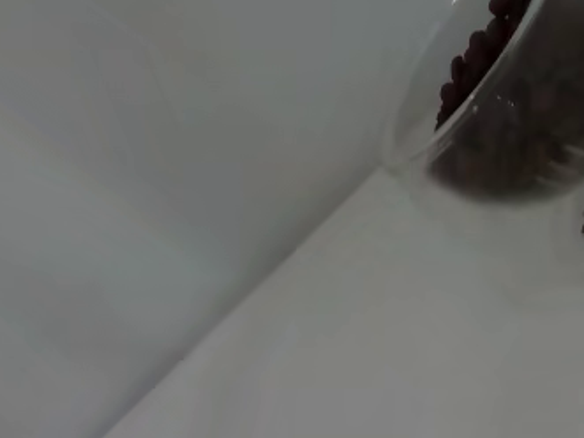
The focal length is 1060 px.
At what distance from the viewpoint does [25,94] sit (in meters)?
0.608

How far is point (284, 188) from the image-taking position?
0.620 meters

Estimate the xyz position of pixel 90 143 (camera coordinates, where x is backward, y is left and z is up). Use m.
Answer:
(-0.623, 0.117, 0.043)

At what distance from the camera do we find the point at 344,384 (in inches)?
17.70

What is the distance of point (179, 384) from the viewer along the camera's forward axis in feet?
2.312

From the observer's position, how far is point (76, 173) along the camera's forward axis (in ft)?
2.103

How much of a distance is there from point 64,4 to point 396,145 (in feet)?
0.962

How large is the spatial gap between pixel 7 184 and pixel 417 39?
0.889ft

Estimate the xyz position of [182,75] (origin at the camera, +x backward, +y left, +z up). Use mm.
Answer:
(-581, 59, 78)

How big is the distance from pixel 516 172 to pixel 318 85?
28.6 cm

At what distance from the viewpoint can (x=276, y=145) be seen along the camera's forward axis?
23.66 inches

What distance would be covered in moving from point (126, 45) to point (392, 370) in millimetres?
255

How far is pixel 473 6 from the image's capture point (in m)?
0.336

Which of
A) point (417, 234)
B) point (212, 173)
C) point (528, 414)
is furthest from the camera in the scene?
point (212, 173)

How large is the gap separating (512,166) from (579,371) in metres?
0.062

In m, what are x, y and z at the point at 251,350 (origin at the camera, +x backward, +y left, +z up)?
(-0.599, 0.023, -0.074)

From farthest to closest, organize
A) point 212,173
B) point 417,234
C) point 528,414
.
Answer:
point 212,173
point 417,234
point 528,414

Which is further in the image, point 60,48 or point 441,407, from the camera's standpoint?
point 60,48

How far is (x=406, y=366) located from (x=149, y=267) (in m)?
0.312

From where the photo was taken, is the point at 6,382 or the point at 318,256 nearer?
the point at 318,256

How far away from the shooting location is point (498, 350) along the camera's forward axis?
0.348 metres

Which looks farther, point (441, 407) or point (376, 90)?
point (376, 90)

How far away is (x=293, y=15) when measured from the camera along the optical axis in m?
0.545
